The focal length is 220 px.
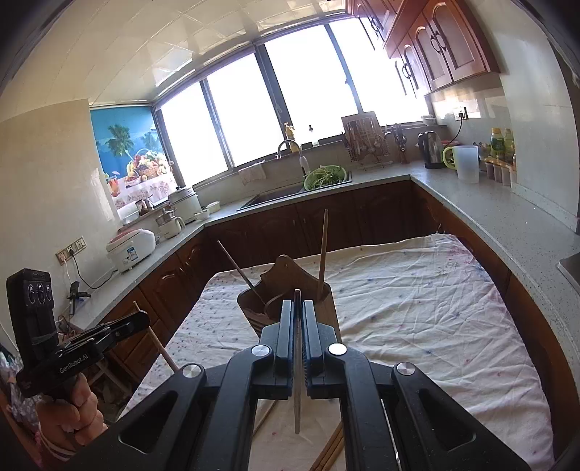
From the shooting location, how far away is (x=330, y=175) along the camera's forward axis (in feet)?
4.78

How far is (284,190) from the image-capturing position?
68.67 inches

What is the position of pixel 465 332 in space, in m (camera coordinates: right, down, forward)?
(0.292, 0.143, 0.278)

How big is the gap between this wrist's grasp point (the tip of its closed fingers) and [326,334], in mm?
39

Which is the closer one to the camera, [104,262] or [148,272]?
[148,272]

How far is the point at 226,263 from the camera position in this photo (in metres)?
1.65

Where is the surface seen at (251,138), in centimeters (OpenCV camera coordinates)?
(-40.7, -104.0, 190.8)

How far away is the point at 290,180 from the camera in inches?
70.68

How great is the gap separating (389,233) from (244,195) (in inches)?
50.80

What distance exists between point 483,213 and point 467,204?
0.284 ft

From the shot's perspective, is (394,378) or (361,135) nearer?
(394,378)

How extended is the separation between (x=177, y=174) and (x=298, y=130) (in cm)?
142.7

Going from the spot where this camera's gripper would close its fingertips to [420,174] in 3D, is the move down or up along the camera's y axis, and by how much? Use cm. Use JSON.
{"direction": "up", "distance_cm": 43.1}

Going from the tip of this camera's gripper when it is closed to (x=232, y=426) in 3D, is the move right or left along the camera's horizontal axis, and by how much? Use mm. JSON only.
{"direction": "left", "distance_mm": 17}

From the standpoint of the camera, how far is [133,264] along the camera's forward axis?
1.12m

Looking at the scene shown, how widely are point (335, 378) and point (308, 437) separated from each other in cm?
27.1

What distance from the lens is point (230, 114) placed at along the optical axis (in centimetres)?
182.5

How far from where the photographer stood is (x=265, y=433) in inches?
9.70

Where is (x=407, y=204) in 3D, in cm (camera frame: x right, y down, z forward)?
(65.7, -26.0, 117.1)

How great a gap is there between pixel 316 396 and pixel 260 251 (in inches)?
59.05

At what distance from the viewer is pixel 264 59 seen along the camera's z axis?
1.49 meters

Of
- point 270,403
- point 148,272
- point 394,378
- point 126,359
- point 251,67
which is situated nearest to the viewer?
point 394,378

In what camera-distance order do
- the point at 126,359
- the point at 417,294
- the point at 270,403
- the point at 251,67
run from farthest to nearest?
the point at 251,67, the point at 126,359, the point at 417,294, the point at 270,403

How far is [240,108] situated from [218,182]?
761 millimetres

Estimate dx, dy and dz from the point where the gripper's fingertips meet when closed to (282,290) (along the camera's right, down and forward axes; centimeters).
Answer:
(-2.2, 3.4, 24.3)

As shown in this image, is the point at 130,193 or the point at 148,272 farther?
the point at 130,193

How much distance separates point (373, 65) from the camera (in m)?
1.34
